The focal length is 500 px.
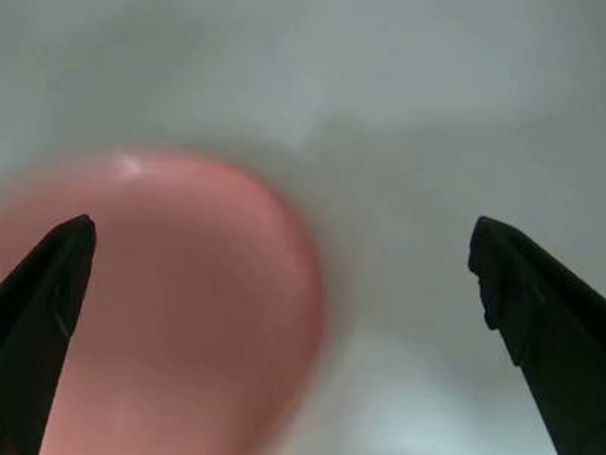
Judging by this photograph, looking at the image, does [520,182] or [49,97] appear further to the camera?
[49,97]

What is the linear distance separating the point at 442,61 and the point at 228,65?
0.318 feet

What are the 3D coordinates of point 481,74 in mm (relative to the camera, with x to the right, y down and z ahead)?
(62, -53, 178)

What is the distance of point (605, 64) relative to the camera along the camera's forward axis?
6.55 inches

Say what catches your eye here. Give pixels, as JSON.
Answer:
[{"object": "darker pink bowl", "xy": [118, 348]}]

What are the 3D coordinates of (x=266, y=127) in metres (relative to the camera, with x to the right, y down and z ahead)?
(-0.016, -0.044, 0.222)

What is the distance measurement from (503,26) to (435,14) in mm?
28

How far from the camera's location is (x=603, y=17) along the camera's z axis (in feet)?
0.59

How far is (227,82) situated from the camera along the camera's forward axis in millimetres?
229

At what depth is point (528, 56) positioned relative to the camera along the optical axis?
6.99 inches

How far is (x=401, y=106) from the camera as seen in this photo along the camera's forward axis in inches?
7.46

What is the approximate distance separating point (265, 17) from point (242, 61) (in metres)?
0.03

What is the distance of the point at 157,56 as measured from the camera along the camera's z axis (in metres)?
0.25

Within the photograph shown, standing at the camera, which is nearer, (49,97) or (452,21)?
(452,21)

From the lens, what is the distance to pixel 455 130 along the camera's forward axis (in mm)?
180

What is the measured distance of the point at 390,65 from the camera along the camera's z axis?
0.638 ft

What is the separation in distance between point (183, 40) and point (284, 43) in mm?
60
